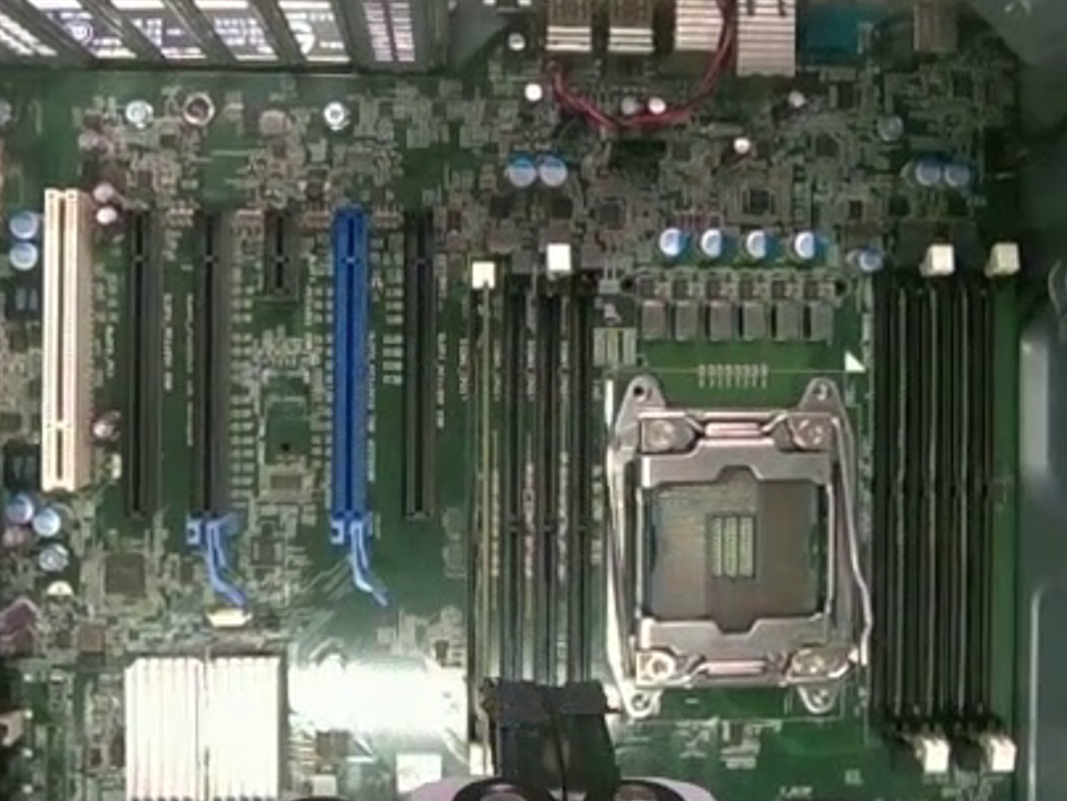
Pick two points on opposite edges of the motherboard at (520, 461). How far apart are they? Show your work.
Real span ≈ 31.1 cm
Opposite edges: (3, 487), (1013, 438)
Span in the image = sqrt((1013 - 3)^2 + (487 - 438)^2) = 1011 px
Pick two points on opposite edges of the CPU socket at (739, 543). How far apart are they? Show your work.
Real span ≈ 8.4 cm
Opposite edges: (739, 411), (739, 686)
Span in the image = 686 - 411 = 275 px
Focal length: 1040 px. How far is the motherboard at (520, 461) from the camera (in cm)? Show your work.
Distance = focal length * real span / span in the image = 1040 * 31.1 / 1011 = 32.0 cm
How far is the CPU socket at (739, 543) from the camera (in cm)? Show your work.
Distance = focal length * real span / span in the image = 1040 * 8.4 / 275 = 31.8 cm
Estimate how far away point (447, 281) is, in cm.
31.7
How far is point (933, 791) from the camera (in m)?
0.325
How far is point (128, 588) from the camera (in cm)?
31.2
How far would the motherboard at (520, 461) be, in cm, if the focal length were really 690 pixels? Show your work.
Distance = focal length * real span / span in the image = 690 * 31.1 / 1011 = 21.2 cm
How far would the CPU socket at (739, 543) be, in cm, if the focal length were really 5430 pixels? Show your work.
Distance = focal length * real span / span in the image = 5430 * 8.4 / 275 = 165.9 cm
